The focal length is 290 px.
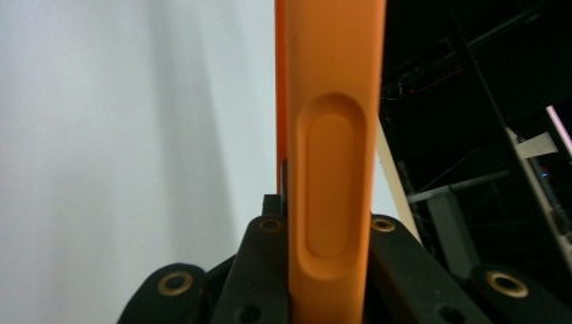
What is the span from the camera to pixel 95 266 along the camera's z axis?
0.476ft

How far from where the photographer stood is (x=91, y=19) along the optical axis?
0.191 m

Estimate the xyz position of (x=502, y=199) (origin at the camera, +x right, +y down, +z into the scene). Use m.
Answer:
(1.099, 0.191, 1.473)

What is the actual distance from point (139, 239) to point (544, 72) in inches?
68.32

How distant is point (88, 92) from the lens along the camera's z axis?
17.3 centimetres

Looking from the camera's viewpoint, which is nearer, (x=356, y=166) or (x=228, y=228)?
(x=356, y=166)

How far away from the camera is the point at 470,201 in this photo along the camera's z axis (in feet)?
5.193

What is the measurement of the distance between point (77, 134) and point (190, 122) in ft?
0.240

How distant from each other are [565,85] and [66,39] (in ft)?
5.475

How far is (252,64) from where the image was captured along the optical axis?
0.967ft

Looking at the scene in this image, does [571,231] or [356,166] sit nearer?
[356,166]

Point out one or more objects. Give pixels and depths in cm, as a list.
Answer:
- case (331, 101): 4.1 cm

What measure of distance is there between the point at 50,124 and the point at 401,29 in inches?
60.14

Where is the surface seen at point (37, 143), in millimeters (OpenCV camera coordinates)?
(-125, -9, 147)

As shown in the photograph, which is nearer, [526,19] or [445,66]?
[526,19]

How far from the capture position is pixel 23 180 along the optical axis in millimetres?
138

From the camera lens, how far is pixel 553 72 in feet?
4.173

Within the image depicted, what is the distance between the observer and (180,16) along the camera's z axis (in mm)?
248
